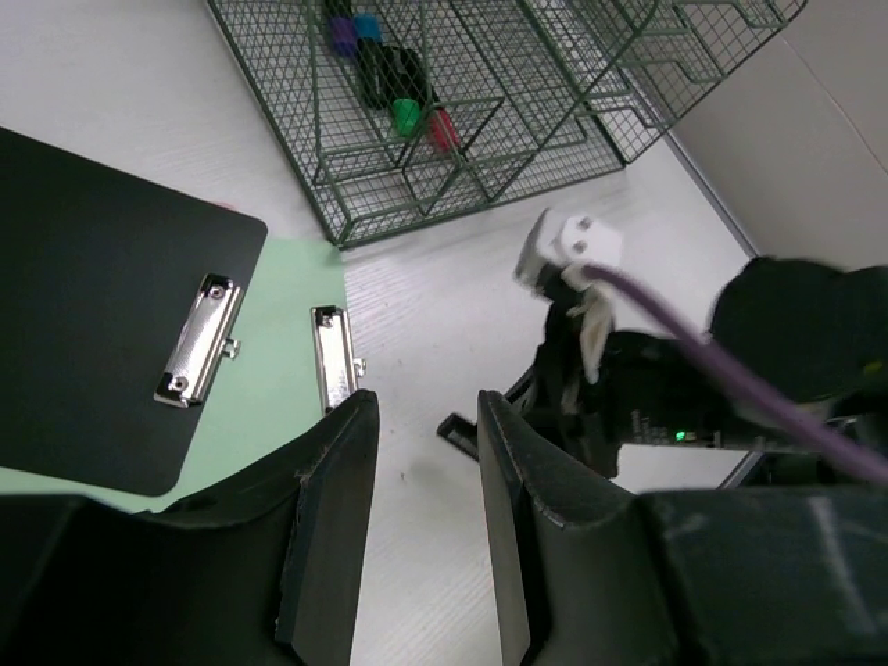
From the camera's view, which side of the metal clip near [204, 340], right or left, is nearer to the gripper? right
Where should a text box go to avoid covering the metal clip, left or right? right
